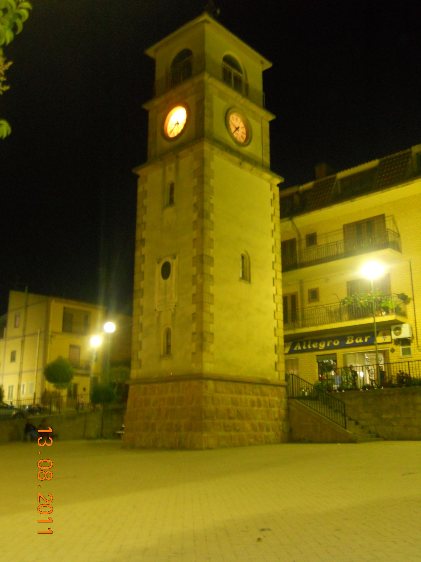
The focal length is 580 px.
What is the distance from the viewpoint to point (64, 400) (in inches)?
1711

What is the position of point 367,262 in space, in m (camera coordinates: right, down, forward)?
(7.54, -0.87, 27.98)

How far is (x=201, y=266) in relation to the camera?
65.4ft

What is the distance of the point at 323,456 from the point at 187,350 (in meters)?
6.62

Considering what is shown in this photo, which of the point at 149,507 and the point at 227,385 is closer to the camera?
the point at 149,507

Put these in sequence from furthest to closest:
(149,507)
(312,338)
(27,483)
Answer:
1. (312,338)
2. (27,483)
3. (149,507)

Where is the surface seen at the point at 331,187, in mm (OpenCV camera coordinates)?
(6466, -4998, 31281)

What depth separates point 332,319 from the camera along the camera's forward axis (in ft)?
95.1

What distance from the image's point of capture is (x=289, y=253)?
3238 cm

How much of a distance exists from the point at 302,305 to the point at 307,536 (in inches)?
990

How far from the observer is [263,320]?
72.5ft

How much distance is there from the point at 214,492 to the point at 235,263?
12518 mm

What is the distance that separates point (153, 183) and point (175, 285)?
4768mm

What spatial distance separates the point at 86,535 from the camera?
6602 mm

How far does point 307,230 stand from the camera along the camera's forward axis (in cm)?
3203

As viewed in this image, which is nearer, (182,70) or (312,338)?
(182,70)

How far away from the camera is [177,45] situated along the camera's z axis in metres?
24.3

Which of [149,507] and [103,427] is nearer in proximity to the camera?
[149,507]

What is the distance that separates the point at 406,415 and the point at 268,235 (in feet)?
28.0

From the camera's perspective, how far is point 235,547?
605 centimetres

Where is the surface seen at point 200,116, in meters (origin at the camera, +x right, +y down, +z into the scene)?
(-0.39, -6.23, 22.05)

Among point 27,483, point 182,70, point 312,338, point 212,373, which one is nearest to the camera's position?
point 27,483

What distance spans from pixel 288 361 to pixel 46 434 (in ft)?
42.4
